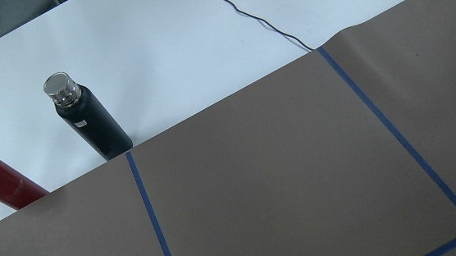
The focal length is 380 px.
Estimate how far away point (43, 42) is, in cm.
106.3
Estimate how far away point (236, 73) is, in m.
0.851
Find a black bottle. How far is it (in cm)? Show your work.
Position in the image: (77, 106)
Opposite edges: (74, 128), (99, 103)
Size in pixels = sqrt((99 - 74)**2 + (128 - 103)**2) = 35 px
True size ~ 6.5 cm
Depth = focal length * true size / size in pixels = 380 * 6.5 / 35 = 70.6 cm
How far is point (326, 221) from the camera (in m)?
0.558
